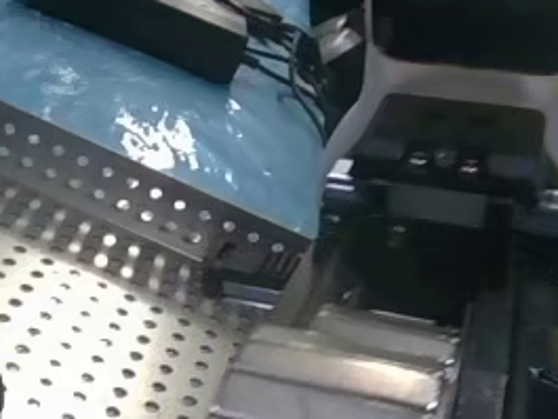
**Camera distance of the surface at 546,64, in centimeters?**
17.6

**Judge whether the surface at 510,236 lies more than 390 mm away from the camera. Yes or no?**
No

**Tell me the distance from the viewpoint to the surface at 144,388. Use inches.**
13.2

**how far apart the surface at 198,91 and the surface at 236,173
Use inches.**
6.5

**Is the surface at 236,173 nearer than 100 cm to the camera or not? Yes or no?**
Yes

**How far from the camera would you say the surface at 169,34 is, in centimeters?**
76.5

